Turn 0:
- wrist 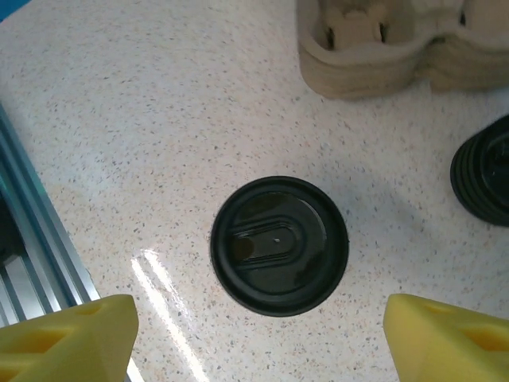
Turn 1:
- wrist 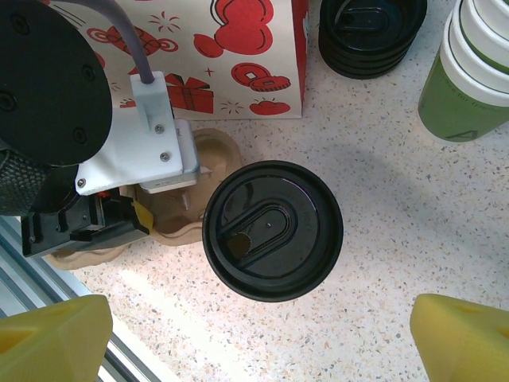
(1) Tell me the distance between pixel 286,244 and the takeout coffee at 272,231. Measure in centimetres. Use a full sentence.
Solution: The distance separating pixel 286,244 and the takeout coffee at 272,231 is roughly 1.2 centimeters.
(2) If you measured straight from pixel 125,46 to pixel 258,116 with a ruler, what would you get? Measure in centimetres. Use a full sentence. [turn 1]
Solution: A straight line from pixel 125,46 to pixel 258,116 would be 14.2 centimeters long.
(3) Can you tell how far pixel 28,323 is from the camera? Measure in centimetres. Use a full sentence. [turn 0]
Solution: The range from the camera to pixel 28,323 is 7.2 centimeters.
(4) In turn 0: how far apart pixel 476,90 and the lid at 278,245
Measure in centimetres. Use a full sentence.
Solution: The 3D distance between pixel 476,90 and the lid at 278,245 comes to 28.1 centimeters.
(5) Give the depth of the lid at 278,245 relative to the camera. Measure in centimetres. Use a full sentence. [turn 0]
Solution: From the look of it, the lid at 278,245 is 18.7 centimeters from the camera.
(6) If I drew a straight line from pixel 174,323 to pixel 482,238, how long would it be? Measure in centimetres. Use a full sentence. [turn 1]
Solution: Pixel 174,323 and pixel 482,238 are 29.2 centimeters apart.
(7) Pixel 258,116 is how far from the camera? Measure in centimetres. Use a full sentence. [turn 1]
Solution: The image puts pixel 258,116 at a depth of 32.9 centimeters.
